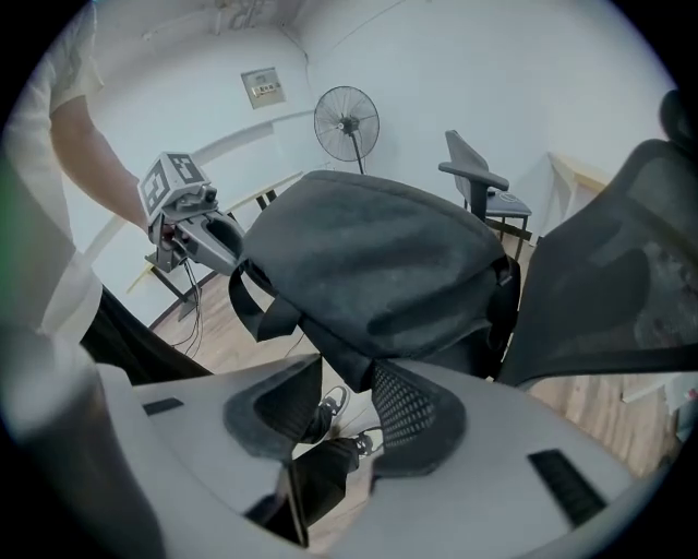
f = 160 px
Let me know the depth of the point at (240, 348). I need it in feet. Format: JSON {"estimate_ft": 3.3}
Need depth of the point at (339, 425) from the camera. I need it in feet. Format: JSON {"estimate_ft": 1.7}
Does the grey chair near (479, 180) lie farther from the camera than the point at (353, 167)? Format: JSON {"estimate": false}
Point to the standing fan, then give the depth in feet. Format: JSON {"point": [346, 125], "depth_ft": 4.3}
